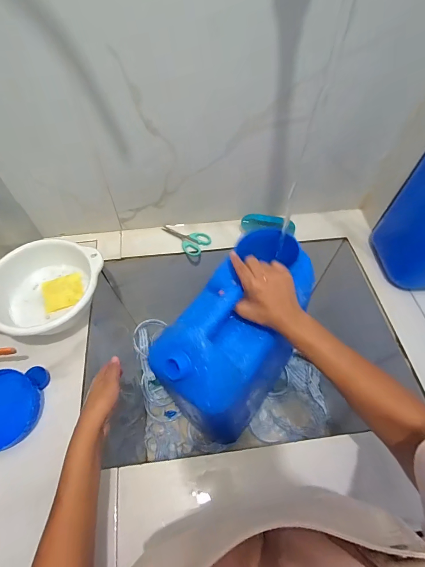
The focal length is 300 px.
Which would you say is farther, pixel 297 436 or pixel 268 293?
pixel 297 436

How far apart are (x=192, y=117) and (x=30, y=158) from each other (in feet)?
1.010

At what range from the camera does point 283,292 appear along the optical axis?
454 millimetres

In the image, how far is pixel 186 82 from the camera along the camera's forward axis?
492 mm

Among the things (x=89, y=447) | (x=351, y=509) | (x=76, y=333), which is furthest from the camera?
(x=76, y=333)

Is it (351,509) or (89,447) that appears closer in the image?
(351,509)

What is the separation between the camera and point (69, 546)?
12.88 inches

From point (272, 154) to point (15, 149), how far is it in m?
0.481

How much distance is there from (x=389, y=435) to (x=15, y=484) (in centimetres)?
52.6

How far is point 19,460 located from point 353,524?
0.471 m

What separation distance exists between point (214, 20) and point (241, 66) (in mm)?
71

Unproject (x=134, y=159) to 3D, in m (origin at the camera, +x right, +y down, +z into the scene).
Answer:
(-0.151, -0.239, 0.580)

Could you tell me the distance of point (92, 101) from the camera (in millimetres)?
483

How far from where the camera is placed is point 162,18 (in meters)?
0.428

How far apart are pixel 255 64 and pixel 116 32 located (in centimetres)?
21.0

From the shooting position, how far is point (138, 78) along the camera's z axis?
470 mm

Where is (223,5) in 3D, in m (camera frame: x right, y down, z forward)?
(0.015, -0.389, 0.426)

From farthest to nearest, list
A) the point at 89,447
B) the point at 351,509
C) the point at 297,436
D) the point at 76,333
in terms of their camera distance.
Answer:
the point at 297,436, the point at 76,333, the point at 89,447, the point at 351,509

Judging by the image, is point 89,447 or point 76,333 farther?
point 76,333

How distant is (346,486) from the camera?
469 mm

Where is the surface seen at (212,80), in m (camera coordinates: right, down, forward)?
(0.000, -0.331, 0.495)

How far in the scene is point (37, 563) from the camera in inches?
12.47

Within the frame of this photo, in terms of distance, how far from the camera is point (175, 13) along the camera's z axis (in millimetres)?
427
